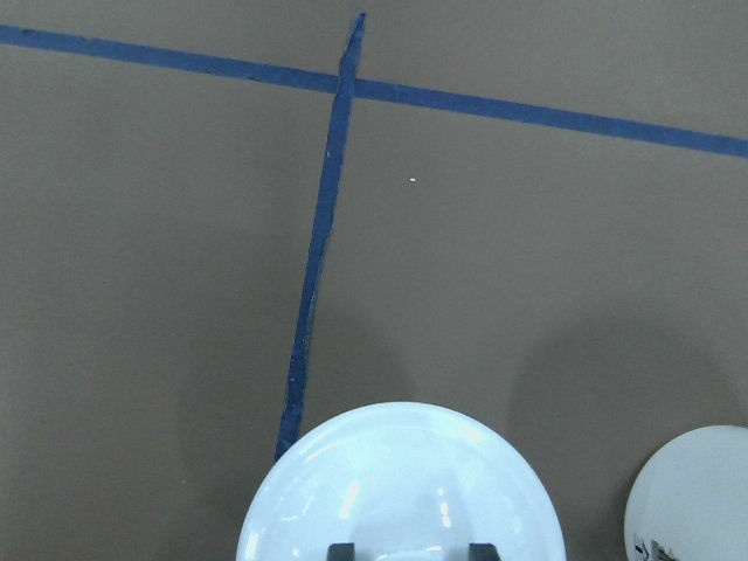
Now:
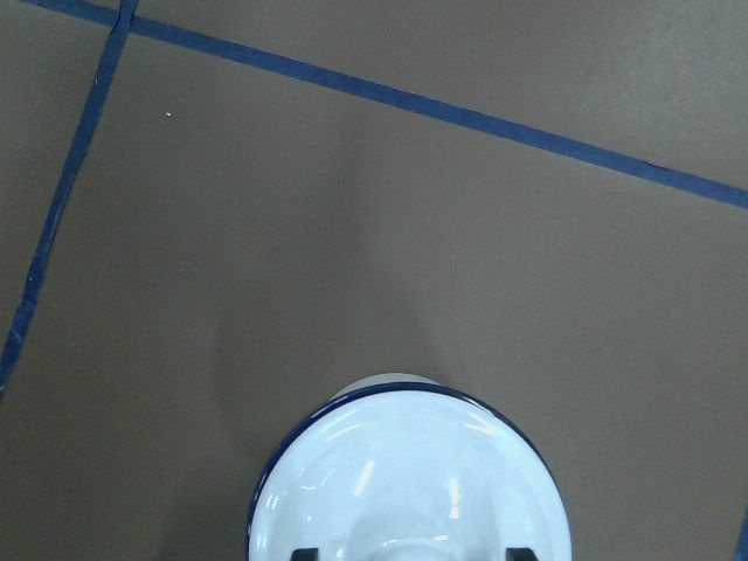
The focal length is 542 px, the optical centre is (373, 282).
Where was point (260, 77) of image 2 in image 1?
[503, 127]
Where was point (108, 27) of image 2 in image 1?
[330, 94]
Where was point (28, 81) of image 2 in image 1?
[252, 164]
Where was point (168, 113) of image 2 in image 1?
[413, 178]
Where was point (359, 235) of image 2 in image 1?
[640, 278]
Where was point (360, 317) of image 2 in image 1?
[659, 366]
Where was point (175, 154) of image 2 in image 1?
[428, 221]
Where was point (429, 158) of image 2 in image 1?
[696, 187]
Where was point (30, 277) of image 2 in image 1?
[293, 378]
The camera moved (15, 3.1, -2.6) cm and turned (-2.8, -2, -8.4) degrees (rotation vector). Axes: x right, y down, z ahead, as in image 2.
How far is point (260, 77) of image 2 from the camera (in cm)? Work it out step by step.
Match in image 1: (503, 127)
Lens distortion: small
Corrected for the turn = (503, 127) rotated by (2.8, 2, 8.4) degrees = (549, 119)
Parallax in x = 549 - 260 = 289 px
Pixels from centre = 549 - 373 = 176 px
Depth = (focal length * move right - pixels from centre * move ahead) / parallax = (542 * 15 - 176 * (-2.6)) / 289 = (8130 - (-457.6)) / 289 = 8587.6 / 289 = 29.7 cm
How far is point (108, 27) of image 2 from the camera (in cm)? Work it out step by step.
Match in image 1: (330, 94)
Lens distortion: small
Corrected for the turn = (330, 94) rotated by (2.8, 2, 8.4) degrees = (379, 61)
Parallax in x = 379 - 108 = 271 px
Pixels from centre = 379 - 373 = 6 px
Depth = (focal length * move right - pixels from centre * move ahead) / parallax = (542 * 15 - 6 * (-2.6)) / 271 = (8130 - (-15.6)) / 271 = 8145.6 / 271 = 30.1 cm
